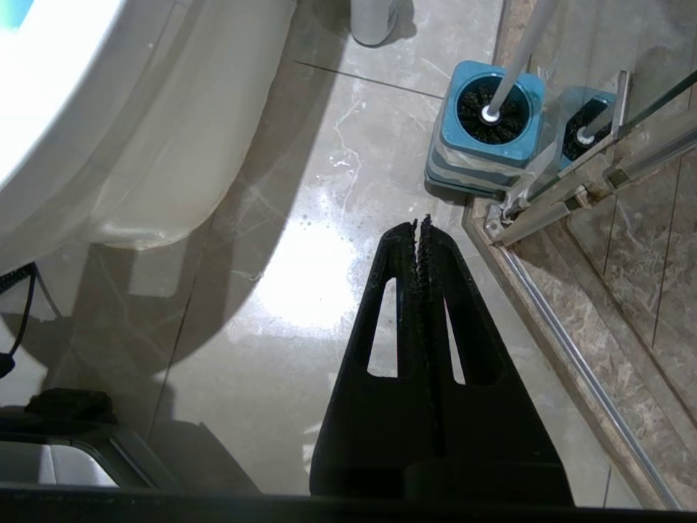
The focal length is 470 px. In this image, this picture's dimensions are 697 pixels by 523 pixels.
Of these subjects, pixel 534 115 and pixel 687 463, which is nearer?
pixel 534 115

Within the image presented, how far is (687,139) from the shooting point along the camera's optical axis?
25.2 cm

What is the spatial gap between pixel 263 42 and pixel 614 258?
0.543 meters

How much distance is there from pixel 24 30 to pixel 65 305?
475mm

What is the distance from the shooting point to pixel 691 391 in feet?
1.964

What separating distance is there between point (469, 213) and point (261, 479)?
44.0cm

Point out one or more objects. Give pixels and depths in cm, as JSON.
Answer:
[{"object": "slim whitish-grey toilet brush", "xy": [511, 74], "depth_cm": 42.5}]

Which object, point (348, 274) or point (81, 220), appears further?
point (348, 274)

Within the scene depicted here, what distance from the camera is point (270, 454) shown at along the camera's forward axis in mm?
604

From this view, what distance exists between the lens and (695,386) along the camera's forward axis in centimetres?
59.9

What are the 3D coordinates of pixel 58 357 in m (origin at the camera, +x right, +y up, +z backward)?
(-0.384, -0.127, -0.630)

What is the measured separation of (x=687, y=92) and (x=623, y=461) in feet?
1.641

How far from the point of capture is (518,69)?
0.414 metres

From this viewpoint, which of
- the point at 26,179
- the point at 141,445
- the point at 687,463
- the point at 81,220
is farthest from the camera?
the point at 687,463

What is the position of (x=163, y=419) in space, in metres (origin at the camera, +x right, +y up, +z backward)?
(-0.240, -0.205, -0.613)

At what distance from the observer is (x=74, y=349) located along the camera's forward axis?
632mm

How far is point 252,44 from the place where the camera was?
0.569 m

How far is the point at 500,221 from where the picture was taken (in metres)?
0.595
